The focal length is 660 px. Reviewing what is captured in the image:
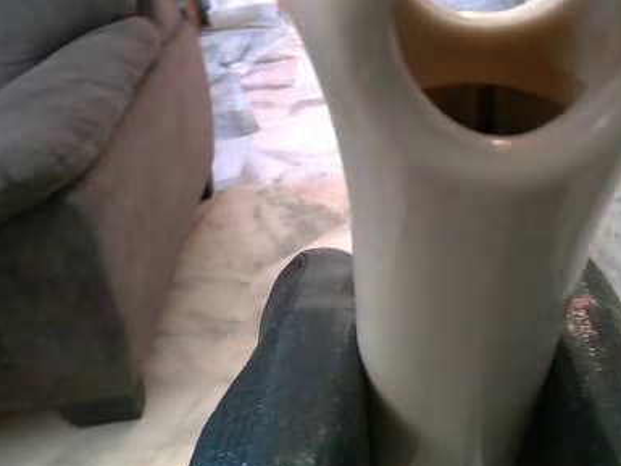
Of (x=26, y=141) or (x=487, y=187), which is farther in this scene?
(x=26, y=141)

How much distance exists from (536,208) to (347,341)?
2.5cm

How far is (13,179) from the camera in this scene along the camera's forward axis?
0.891m

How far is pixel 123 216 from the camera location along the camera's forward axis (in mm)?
1069

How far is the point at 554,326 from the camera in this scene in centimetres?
6.2

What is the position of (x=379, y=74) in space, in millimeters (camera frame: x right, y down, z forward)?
(6, -14, 59)

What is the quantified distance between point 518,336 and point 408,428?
17mm

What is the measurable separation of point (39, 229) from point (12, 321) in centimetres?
17.7

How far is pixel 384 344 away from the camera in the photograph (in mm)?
64

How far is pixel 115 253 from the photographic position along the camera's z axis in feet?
3.383

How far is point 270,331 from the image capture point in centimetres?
7.5

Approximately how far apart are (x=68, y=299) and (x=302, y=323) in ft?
3.296

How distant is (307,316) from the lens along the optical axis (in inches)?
2.85

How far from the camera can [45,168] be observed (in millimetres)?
907

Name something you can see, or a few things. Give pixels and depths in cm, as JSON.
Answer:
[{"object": "broom handle", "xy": [465, 276], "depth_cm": 5.7}]

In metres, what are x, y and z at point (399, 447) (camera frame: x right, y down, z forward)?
(0.010, 0.024, 0.073)
